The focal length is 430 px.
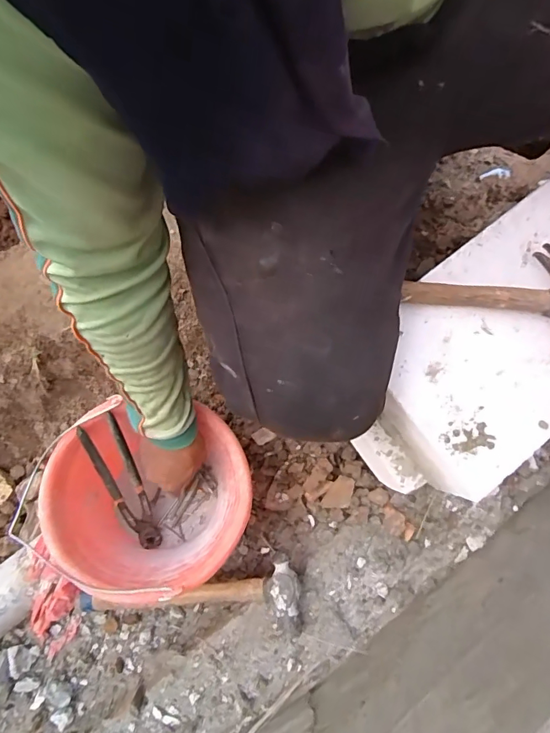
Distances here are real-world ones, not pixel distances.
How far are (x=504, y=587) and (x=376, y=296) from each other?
1.190 feet

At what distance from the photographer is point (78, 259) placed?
0.32 m

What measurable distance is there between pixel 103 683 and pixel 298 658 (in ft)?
1.00

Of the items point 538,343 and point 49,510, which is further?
point 49,510

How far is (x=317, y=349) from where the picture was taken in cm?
32.3

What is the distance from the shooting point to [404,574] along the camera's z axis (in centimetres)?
58.2

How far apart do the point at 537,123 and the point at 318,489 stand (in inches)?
18.85

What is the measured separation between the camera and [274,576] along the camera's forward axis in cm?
56.3

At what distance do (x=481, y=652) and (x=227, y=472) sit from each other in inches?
13.47

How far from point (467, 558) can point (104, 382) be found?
1.956ft

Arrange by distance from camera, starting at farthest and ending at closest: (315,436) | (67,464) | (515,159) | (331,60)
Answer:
(515,159), (67,464), (315,436), (331,60)

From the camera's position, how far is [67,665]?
0.64 m

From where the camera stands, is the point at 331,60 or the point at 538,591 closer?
the point at 331,60

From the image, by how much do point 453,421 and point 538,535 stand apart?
233 mm

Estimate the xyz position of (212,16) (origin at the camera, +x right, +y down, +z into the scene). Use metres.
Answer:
(-0.026, -0.146, 0.181)

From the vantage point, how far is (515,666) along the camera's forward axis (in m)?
0.37

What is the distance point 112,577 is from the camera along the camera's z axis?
0.51 m

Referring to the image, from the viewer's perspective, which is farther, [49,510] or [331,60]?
[49,510]

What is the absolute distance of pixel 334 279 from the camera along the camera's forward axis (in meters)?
0.33

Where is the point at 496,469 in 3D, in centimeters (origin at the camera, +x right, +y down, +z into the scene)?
(21.1, 9.8, 41.4)

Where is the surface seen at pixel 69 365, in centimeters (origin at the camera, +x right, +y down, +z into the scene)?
(-32.5, -0.2, 68.6)

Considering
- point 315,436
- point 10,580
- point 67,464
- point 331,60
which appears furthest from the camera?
point 10,580

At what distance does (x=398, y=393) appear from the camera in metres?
0.42
